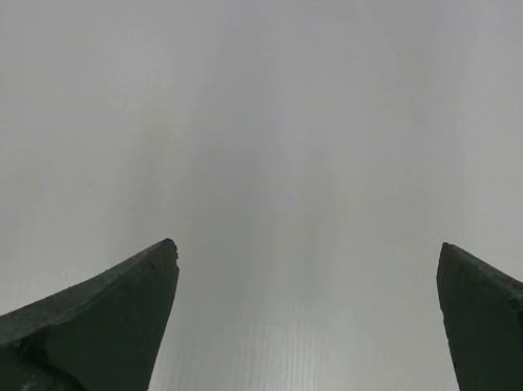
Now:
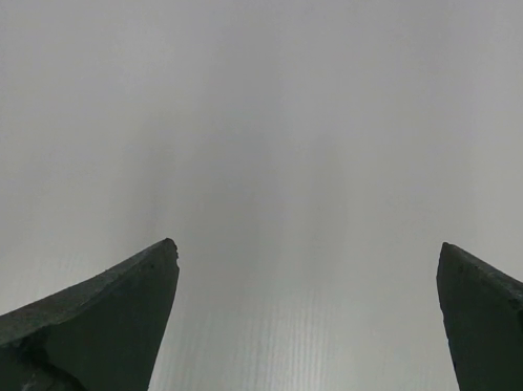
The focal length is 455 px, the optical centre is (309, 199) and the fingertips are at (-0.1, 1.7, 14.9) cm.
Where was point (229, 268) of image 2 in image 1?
[225, 272]
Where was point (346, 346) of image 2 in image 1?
[339, 349]
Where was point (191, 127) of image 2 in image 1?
[185, 134]
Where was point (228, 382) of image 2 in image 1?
[223, 385]
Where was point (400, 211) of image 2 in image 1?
[393, 216]
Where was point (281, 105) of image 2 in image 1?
[274, 115]
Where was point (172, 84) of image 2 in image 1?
[166, 93]
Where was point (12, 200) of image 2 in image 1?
[7, 205]
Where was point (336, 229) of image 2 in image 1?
[330, 234]
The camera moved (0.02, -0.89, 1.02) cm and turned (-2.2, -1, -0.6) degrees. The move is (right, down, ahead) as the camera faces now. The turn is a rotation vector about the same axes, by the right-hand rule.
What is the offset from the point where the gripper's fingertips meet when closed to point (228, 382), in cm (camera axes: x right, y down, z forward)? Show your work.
Same point in image 1: (223, 385)
Lens distortion: small
Corrected for the turn = (223, 385) rotated by (2.2, 1, 0.6) degrees = (231, 364)
Disparity in y = 364 - 382 = -18 px
Pixels from centre = 364 - 199 = 165 px
Depth = (focal length * move down - pixels from centre * move ahead) / disparity = (455 * (-0.89) - 165 * 1.02) / (-18) = (-404.95 - 168.3) / (-18) = -573.25 / (-18) = 31.8 cm
Right of the camera = (x - centre x) * depth / focal length = (228 - 309) * 31.8 / 455 = -5.7 cm
Down from the camera = (y - centre y) * depth / focal length = (382 - 199) * 31.8 / 455 = 12.8 cm
From the fingertips = (right, down, depth) - fingertips = (-5.7, 12.8, 31.8) - (-0.1, 1.7, 14.9) = (-5.6, 11.1, 16.9) cm
Is that point where the fingertips would close? no
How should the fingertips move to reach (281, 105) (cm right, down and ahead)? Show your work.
Same point in image 1: (274, 115)
Lens distortion: small
Corrected for the turn = (274, 115) rotated by (2.2, 1, 0.6) degrees = (283, 97)
Disparity in y = 97 - 105 = -8 px, too small to triangulate
Estimated depth ≈ 37.8 cm
Right of the camera = (x - centre x) * depth / focal length = (281 - 309) * 37.8 / 455 = -2.3 cm
Down from the camera = (y - centre y) * depth / focal length = (105 - 199) * 37.8 / 455 = -7.8 cm
From the fingertips = (right, down, depth) - fingertips = (-2.3, -7.8, 37.8) - (-0.1, 1.7, 14.9) = (-2.2, -9.5, 22.9) cm
Is that point where the fingertips would close? no
